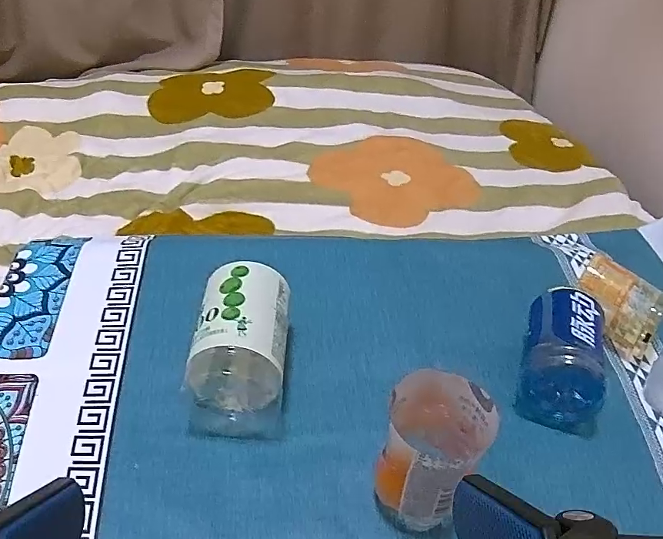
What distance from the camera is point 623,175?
1.217 m

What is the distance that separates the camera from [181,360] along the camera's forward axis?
1.331 feet

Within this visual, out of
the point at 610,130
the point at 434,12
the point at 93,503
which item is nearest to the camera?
the point at 93,503

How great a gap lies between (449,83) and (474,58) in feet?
1.016

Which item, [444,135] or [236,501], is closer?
[236,501]

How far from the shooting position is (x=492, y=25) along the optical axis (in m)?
1.525

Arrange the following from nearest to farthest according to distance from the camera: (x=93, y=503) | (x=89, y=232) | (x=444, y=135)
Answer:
(x=93, y=503), (x=89, y=232), (x=444, y=135)

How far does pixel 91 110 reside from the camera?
1.114m

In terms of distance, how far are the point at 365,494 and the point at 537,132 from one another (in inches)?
41.19

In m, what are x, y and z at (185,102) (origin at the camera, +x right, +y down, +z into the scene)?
(-0.293, -0.353, 1.137)

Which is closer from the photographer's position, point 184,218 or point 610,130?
point 184,218

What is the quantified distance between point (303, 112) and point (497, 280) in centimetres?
72.5

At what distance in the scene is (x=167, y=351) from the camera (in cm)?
41.2

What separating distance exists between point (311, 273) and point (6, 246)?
0.570 m

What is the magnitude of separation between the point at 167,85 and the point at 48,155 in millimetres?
321

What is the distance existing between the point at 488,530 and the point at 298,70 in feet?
4.189

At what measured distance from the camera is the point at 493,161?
41.99 inches

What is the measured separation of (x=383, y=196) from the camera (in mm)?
943

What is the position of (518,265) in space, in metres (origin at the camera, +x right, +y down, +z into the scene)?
(0.179, -0.008, 0.532)

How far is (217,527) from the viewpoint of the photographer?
1.015ft

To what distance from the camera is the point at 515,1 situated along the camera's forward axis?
1457 millimetres

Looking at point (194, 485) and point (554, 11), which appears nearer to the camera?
point (194, 485)

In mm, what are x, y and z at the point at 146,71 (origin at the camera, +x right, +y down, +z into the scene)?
(-437, -498, 1302)
